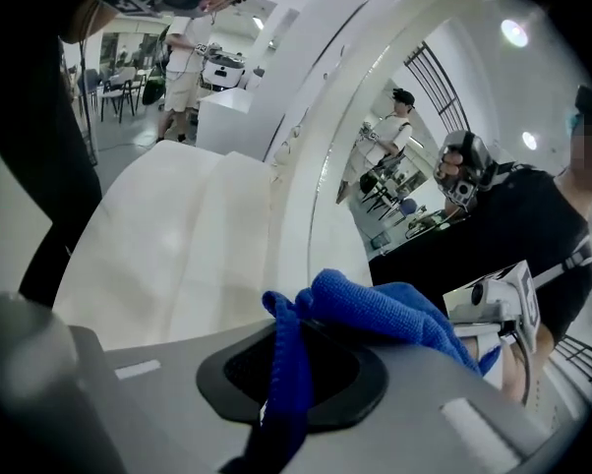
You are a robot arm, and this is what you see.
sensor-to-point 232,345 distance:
0.062 meters
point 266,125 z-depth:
0.936 meters
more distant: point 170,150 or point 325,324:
point 170,150
